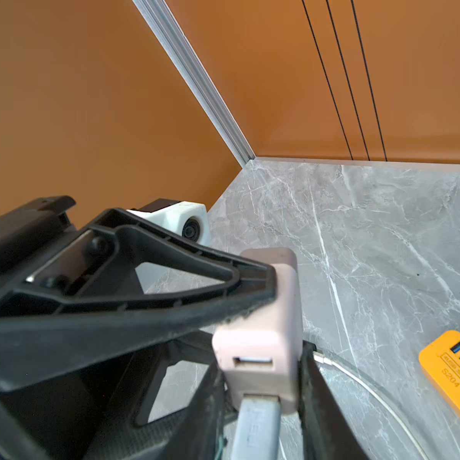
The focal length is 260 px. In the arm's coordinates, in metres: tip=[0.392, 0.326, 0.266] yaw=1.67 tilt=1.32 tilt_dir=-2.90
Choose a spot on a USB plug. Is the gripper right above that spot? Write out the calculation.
USB plug: pixel (256, 426)
Spot straight below the gripper: (265, 371)
Offset right in the picture ≈ 0.001 m
Offset up in the picture ≈ -0.017 m
Picture right, in the arm's axes = (cos(yaw), sin(yaw)) = (cos(1.67), sin(1.67)) = (-0.099, 0.995)
Picture up, in the arm's axes = (-sin(yaw), cos(yaw)) = (-0.995, -0.099)
Move = offset right × picture right + offset up × picture up = 0.001 × (-0.099, 0.995) + (-0.017) × (-0.995, -0.099) = (0.017, 0.003) m
Target = tip + move = (0.392, 0.326) + (0.017, 0.003) = (0.409, 0.329) m
Distance to move = √(0.017² + 0.003²) = 0.017 m
Lined up (within 0.02 m)? 0.017 < 0.02, so yes
